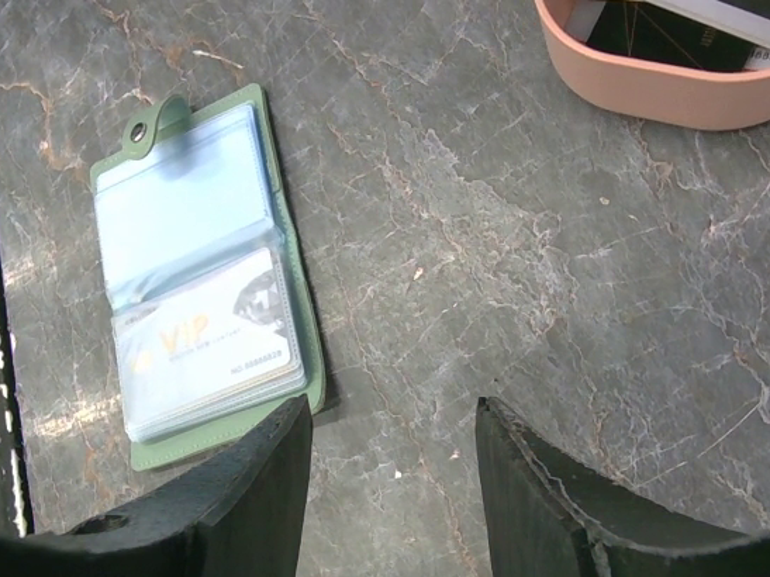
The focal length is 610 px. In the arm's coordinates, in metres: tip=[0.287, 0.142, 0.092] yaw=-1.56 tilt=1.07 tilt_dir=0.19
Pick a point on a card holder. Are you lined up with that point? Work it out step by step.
Card holder: pixel (209, 292)
Going straight down, the gripper lands at: (466, 416)
Gap right in the picture ≈ -0.111 m
Gap up in the picture ≈ 0.055 m
Picture right, in the arm's axes = (cos(yaw), sin(yaw)) = (cos(-1.56), sin(-1.56)) = (0.011, -1.000)
Picture up, in the arm's axes = (-sin(yaw), cos(yaw)) = (1.000, 0.011)
Move = gap right × picture right + gap up × picture up = -0.111 × (0.011, -1.000) + 0.055 × (1.000, 0.011) = (0.054, 0.112) m
Goal = tip + move = (0.287, 0.142) + (0.054, 0.112) = (0.341, 0.254) m
Distance to move = √(0.054² + 0.112²) = 0.124 m
Lined up (within 0.02 m)? 0.124 ≥ 0.02, so no
